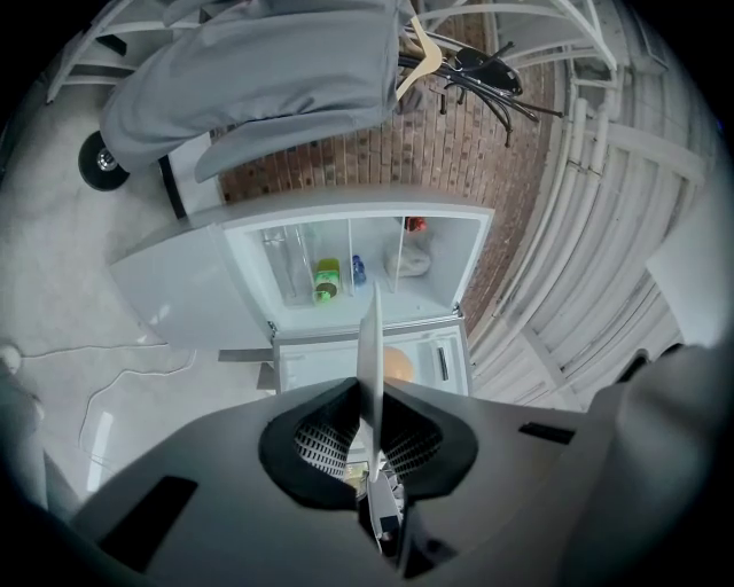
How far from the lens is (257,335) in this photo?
0.58 m

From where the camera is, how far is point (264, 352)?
101.8 centimetres

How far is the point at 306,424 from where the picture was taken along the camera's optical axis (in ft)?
0.20

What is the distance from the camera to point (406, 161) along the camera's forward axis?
0.77m

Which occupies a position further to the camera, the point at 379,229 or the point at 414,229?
the point at 379,229

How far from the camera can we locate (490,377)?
6.602 feet

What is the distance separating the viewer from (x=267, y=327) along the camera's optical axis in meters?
0.62

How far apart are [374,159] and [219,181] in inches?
33.09

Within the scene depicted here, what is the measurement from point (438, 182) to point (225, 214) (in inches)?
41.20

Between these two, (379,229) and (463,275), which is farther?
(379,229)

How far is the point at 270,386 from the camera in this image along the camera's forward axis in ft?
4.71

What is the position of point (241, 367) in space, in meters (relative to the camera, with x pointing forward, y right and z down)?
(1.250, -1.068, 0.638)

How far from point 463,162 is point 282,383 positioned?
4.600 feet

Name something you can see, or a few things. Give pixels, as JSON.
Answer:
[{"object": "egg", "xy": [396, 364]}, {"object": "fridge", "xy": [357, 276]}, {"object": "plate", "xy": [369, 344]}]

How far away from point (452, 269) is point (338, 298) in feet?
1.70

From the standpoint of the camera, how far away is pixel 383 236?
917mm

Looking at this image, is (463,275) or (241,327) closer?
(241,327)

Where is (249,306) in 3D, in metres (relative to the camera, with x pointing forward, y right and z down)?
(0.505, -0.376, 0.042)
